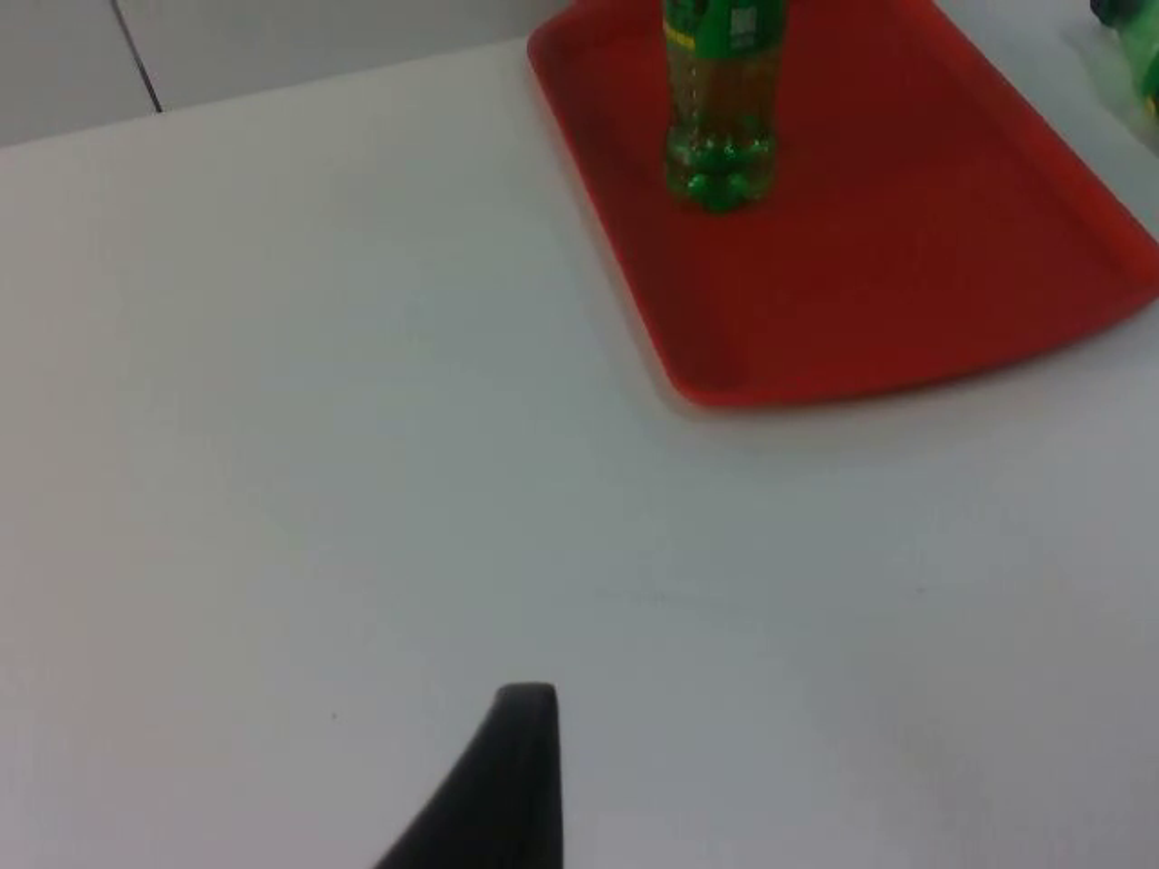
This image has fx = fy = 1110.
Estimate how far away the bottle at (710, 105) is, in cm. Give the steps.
Physical span ≈ 5.1 cm
Edges: (672, 105), (772, 105)
Span in pixels = 772 - 672 = 100 px
Depth = focal length · physical span / span in pixels = 1110 · 5.1 / 100 = 56.6 cm
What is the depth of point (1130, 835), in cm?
38.4
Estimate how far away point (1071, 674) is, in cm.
42.3
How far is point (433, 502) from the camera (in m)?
0.494
